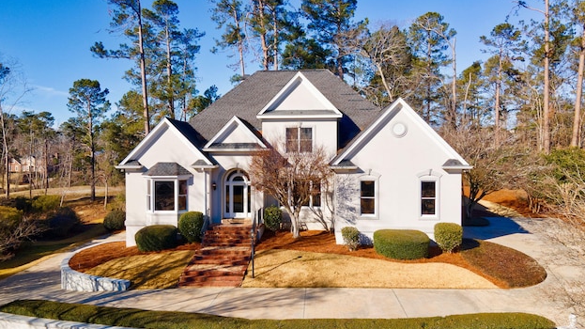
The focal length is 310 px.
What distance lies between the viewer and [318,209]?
16.8 m

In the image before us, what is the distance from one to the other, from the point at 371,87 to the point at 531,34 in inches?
587

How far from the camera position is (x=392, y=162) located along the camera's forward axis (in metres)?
14.7

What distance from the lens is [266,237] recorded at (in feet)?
51.6

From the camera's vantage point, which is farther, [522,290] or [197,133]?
[197,133]

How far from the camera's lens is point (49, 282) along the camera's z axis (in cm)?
1285

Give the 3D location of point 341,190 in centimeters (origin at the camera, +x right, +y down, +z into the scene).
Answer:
(237, 125, 1496)

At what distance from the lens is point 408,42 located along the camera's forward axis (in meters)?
36.3

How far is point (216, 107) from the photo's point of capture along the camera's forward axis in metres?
19.6

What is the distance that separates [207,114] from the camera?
19.2m

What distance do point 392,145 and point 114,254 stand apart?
14312 mm

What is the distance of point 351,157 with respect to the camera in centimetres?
1486

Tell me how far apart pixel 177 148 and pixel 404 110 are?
11596 millimetres

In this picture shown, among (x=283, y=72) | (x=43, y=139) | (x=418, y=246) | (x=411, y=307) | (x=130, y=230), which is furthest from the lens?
(x=43, y=139)

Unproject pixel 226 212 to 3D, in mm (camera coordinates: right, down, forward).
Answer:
(-3662, 2693, 17146)

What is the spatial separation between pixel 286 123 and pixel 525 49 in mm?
30466

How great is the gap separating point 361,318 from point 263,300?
10.7 feet

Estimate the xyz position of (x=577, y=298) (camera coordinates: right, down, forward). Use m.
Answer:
(6.38, 2.99, 6.87)

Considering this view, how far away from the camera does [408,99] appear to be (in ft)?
121

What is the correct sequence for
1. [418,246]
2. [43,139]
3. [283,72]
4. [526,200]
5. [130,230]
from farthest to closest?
[43,139], [526,200], [283,72], [130,230], [418,246]

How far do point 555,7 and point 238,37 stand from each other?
2868 cm

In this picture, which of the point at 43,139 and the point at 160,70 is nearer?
the point at 160,70

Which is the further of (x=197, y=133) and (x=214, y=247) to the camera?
(x=197, y=133)
